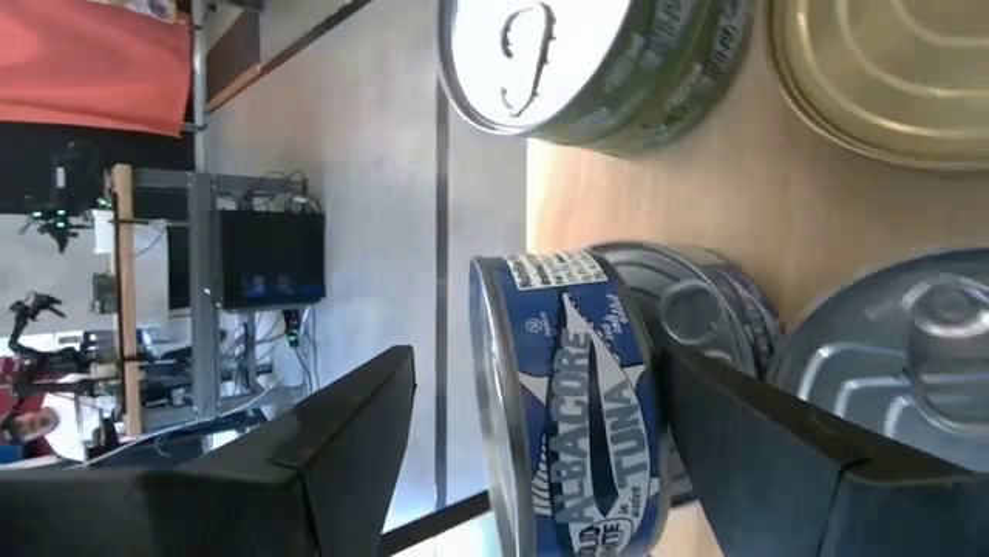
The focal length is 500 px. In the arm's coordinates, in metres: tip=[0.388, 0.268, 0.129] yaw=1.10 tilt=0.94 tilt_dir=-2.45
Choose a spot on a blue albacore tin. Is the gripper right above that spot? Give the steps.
Blue albacore tin: at (580, 406)
Where the gripper would land: (543, 370)
Gap right in the image ≈ 0.012 m
Gap up in the image ≈ -0.005 m
Image right, in the arm's axes = (cos(yaw), sin(yaw)) = (cos(1.10), sin(1.10)) = (0.454, 0.891)
Image up, in the arm's axes = (-sin(yaw), cos(yaw)) = (-0.891, 0.454)
Move = gap right × image right + gap up × image up = 0.012 × (0.454, 0.891) + (-0.005) × (-0.891, 0.454) = (0.010, 0.008) m
Target = tip + move = (0.388, 0.268) + (0.010, 0.008) = (0.398, 0.276) m
Distance to move = √(0.010² + 0.008²) = 0.013 m
Lined up (within 0.02 m)? 0.013 < 0.02, so yes
